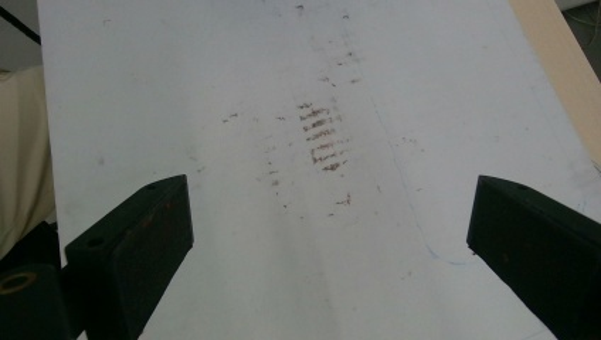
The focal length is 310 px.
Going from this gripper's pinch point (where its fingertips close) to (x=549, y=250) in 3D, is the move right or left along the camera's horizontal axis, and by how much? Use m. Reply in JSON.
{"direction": "right", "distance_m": 0.047}

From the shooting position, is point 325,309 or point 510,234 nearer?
point 510,234

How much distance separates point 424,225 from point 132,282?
26.5 centimetres

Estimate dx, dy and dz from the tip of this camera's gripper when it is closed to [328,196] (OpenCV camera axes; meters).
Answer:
(0.017, 0.018, 0.169)

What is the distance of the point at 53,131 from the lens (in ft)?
0.900

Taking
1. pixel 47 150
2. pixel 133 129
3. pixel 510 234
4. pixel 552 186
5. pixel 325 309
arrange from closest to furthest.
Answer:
pixel 510 234 < pixel 325 309 < pixel 133 129 < pixel 552 186 < pixel 47 150

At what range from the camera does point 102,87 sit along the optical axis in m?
0.289

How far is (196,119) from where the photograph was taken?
0.947 feet

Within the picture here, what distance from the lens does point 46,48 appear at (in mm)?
293

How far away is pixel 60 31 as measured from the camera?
0.981 ft

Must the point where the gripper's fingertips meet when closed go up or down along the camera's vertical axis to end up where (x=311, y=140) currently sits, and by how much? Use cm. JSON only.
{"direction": "up", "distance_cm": 3.4}

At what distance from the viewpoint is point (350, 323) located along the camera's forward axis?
256 mm

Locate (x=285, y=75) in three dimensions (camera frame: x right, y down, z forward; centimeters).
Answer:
(-1.4, -9.4, 30.8)

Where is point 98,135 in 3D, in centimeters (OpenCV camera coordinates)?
(-18.2, -3.1, 27.7)

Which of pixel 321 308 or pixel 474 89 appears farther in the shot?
pixel 474 89

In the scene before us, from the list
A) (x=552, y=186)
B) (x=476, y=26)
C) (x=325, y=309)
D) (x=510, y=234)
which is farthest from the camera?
(x=476, y=26)

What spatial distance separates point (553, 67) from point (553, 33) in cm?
4.8

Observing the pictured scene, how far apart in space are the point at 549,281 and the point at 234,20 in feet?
1.092

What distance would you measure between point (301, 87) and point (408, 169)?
13.2cm

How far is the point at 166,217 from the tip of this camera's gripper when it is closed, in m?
0.055

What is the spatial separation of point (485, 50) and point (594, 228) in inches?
13.49

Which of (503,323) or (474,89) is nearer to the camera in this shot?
(503,323)

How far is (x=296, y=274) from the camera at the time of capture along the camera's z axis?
0.858 feet

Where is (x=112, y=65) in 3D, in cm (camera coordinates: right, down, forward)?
(-18.1, -10.0, 29.5)

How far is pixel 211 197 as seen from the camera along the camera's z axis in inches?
10.69

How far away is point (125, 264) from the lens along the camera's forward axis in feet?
0.208

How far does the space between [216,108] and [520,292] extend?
0.885 ft
